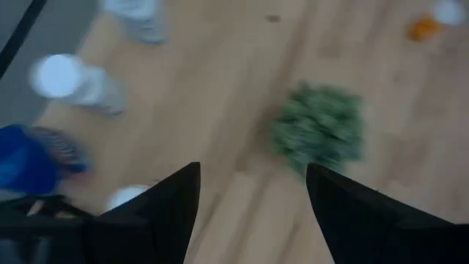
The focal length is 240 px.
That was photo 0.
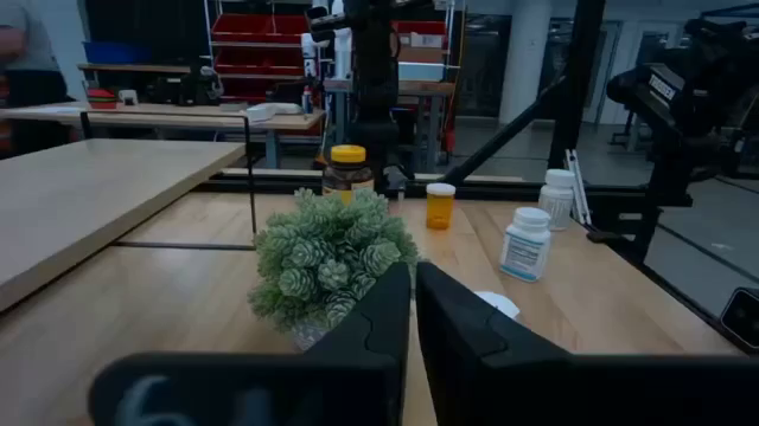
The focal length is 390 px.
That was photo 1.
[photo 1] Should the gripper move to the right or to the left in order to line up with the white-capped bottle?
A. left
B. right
B.
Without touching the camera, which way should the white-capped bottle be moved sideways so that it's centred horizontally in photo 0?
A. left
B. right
B.
